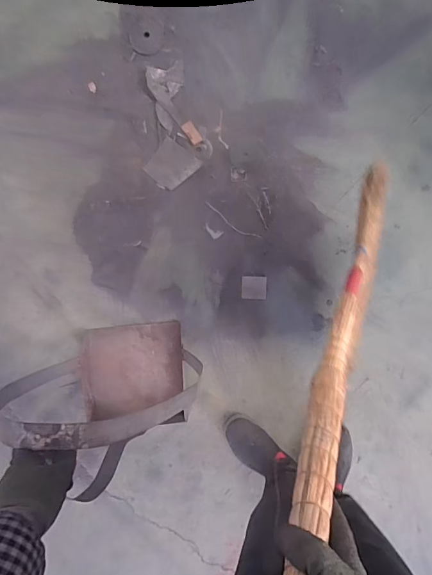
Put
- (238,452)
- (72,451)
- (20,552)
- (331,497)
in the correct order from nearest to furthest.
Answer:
(20,552) < (331,497) < (72,451) < (238,452)

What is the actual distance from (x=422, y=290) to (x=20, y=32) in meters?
1.265

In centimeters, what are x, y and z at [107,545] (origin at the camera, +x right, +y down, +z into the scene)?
(-29.5, 70.0, 102.0)

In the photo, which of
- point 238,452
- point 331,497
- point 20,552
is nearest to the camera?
point 20,552

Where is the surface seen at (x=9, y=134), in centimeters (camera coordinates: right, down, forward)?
(-54.5, -40.5, 99.0)

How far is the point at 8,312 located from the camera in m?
1.007

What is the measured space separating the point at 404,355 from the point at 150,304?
27.28 inches

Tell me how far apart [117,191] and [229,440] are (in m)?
0.720

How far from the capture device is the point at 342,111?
99.7 centimetres

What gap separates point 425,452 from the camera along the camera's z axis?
99.8 cm

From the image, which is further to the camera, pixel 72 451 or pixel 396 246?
pixel 396 246

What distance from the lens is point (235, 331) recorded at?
101.3 cm

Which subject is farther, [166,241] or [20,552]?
[166,241]

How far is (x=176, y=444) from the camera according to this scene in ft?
3.318

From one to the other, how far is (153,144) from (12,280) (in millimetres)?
522

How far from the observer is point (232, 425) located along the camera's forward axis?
3.174 ft

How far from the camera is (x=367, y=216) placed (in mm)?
696

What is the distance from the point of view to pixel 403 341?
1010mm

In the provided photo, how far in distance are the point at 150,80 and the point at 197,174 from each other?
0.274 meters

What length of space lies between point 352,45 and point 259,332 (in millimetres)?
804

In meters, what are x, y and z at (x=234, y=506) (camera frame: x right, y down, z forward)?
(0.050, 0.584, 1.002)

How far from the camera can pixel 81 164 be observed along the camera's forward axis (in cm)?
98.7
